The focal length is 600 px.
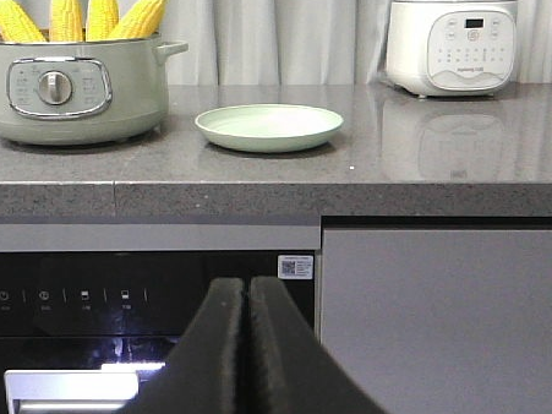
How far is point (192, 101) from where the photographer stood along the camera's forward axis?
1079mm

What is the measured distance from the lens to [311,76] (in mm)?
1250

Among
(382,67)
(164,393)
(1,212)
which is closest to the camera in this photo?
(164,393)

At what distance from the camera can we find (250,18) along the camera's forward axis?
1.203 meters

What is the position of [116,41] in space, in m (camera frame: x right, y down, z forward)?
(-0.196, -0.205, 0.733)

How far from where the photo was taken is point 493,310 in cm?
75.2

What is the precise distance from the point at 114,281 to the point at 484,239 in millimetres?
428

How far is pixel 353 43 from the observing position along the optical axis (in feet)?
4.018

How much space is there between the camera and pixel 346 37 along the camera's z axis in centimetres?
121.8

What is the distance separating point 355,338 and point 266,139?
268mm

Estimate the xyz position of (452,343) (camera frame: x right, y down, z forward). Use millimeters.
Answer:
(207, 160, 739)

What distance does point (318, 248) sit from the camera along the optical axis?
71.7cm

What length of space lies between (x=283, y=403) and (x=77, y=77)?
696 mm

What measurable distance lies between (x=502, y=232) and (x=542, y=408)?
0.777 feet

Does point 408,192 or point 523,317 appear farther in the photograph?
point 523,317

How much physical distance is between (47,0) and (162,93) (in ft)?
1.805

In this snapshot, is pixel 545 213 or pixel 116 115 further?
pixel 116 115

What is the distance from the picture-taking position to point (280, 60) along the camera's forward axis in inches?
49.01

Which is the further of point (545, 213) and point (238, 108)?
point (238, 108)

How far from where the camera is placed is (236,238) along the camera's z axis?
0.691 metres

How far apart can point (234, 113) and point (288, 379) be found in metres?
0.808

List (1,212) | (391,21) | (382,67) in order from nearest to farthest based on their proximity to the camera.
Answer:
(1,212)
(391,21)
(382,67)

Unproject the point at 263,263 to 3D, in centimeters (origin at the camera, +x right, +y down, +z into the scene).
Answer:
(-1.5, 6.8, 72.6)
